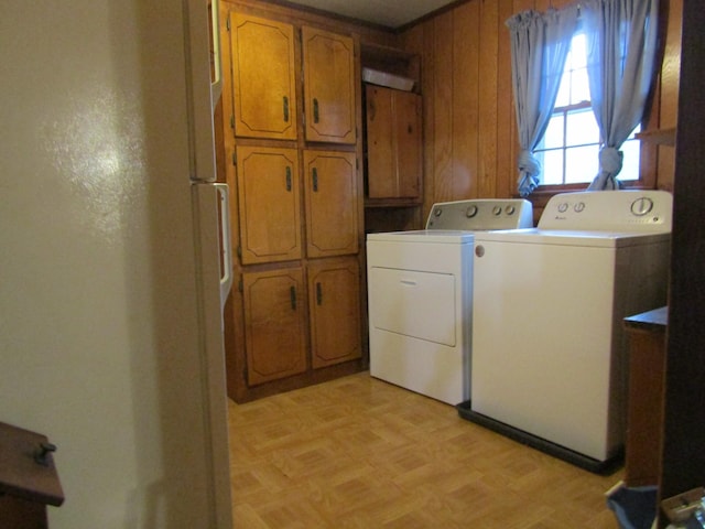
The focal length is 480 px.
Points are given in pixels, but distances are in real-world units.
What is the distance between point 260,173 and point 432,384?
1497 millimetres

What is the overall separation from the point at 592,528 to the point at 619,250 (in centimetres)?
97

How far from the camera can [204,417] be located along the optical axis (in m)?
0.93

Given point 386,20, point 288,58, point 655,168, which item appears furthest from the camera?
point 386,20

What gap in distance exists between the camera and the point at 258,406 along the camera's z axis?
2.66m

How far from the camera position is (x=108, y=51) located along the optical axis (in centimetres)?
78

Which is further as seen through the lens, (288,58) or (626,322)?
(288,58)

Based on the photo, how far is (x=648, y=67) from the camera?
2.19 meters

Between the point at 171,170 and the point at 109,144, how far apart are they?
0.35ft

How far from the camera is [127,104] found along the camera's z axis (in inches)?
31.6

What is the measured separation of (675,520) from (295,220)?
2310mm

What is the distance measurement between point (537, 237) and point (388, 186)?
1.39 meters

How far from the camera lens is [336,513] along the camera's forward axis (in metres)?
1.69

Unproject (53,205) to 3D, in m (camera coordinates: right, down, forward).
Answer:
(-0.46, -0.09, 0.74)

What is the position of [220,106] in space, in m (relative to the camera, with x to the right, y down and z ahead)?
(-0.69, -0.83, 2.51)

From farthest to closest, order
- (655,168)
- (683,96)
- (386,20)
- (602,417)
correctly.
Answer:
(386,20)
(655,168)
(602,417)
(683,96)

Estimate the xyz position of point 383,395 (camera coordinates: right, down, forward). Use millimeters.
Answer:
(181, 751, 2766)

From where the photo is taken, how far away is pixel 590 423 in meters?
1.91

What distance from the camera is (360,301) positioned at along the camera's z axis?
3.12 meters

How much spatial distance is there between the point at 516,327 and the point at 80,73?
1917mm

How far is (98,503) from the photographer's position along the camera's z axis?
0.81 metres

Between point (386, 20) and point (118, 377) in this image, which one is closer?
point (118, 377)

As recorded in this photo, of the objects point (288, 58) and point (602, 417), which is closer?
point (602, 417)
